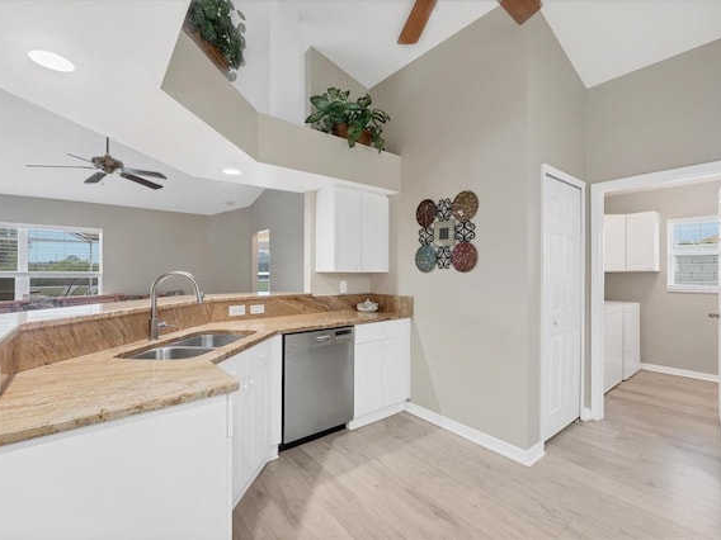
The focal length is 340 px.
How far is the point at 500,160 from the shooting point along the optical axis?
97.6 inches

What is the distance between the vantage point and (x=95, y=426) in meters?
1.07

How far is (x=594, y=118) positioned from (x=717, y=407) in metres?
3.08

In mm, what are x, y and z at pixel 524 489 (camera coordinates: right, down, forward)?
(1025, 1365, 2024)

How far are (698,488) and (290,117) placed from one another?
397 centimetres

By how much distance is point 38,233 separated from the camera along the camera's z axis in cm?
627

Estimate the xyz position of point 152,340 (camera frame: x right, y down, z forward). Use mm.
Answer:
(-1249, 427, 2105)

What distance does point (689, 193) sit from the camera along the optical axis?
411cm

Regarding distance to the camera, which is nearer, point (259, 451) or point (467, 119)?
point (259, 451)

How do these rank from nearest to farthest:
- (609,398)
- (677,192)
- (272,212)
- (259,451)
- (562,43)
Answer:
(259,451)
(562,43)
(609,398)
(677,192)
(272,212)

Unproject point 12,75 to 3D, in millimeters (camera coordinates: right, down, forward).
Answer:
(-1373, -771, 1407)

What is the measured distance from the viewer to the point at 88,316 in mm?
1799

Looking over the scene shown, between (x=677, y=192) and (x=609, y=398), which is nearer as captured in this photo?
(x=609, y=398)

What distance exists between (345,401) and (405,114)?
9.05ft

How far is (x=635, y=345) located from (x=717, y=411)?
1.22 meters

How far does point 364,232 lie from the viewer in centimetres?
330

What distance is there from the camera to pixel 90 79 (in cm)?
144

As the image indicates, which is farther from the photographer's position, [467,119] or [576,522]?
[467,119]

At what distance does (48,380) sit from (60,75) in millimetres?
1223

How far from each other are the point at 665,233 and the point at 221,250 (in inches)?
331

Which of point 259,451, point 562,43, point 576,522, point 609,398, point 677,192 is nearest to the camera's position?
point 576,522

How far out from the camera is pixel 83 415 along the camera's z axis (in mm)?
1058

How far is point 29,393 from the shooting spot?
1.25 meters
